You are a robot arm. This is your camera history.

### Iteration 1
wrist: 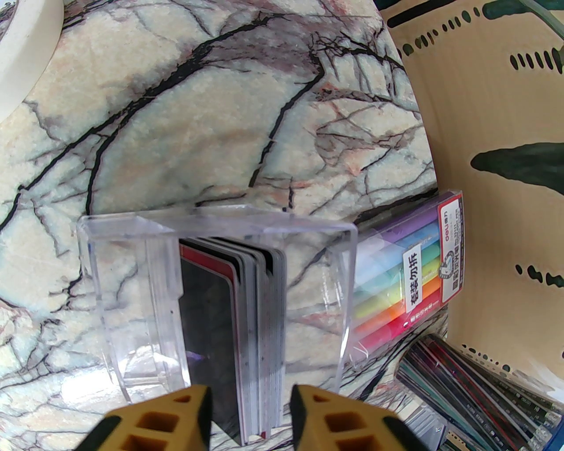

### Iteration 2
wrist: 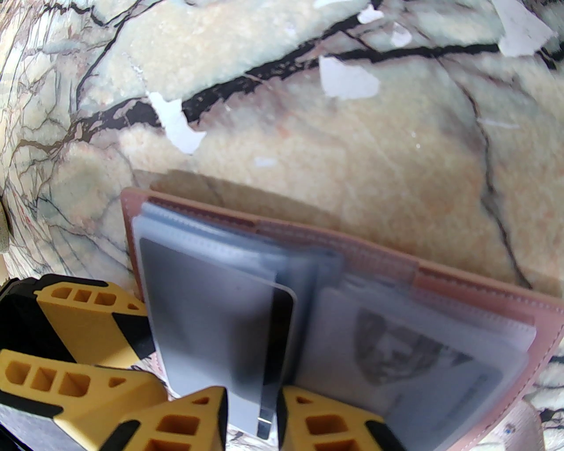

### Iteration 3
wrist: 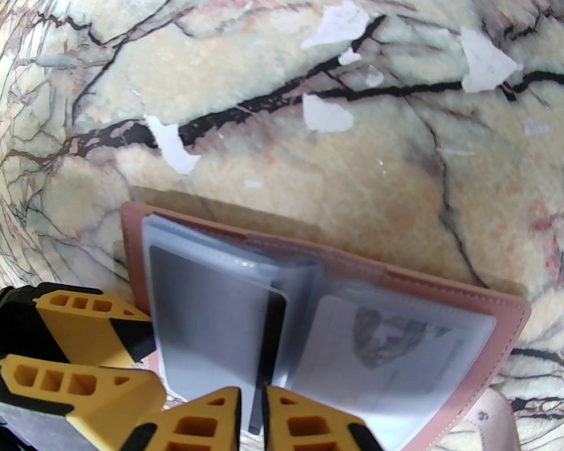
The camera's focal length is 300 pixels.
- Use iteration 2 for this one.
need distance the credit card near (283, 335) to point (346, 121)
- 0.056 metres

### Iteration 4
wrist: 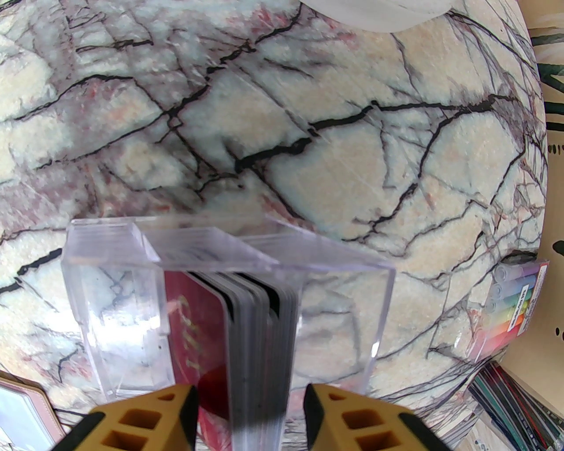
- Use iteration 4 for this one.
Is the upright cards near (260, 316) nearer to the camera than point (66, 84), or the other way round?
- the upright cards near (260, 316)
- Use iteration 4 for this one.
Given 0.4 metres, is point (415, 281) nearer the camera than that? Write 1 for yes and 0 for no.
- 1
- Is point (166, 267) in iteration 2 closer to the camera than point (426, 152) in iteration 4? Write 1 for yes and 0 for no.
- 1
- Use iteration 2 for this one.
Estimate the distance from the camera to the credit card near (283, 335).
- 0.074 metres
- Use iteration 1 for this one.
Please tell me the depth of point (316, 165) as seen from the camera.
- 0.169 metres
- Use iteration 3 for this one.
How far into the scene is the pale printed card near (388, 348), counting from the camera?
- 0.076 metres
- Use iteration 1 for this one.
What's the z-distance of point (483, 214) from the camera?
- 0.222 metres
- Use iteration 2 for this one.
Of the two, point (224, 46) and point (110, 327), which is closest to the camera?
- point (224, 46)
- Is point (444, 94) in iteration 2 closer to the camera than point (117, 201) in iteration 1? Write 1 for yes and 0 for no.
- 1
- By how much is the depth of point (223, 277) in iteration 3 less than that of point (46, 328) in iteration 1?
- 0.042 metres
